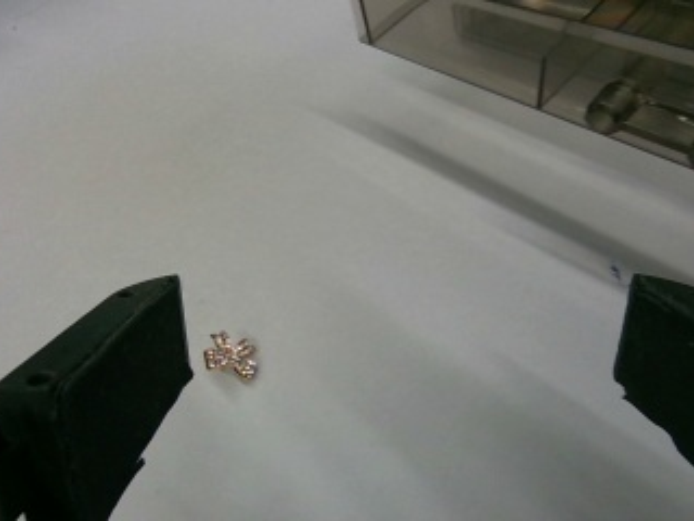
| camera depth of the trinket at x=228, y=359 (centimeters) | 15.2 |
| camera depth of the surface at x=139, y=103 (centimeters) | 25.4 |
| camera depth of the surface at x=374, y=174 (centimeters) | 18.7 |
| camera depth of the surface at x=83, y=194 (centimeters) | 21.7 |
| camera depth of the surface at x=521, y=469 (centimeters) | 11.7 |
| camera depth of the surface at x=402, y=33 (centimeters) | 16.2 |
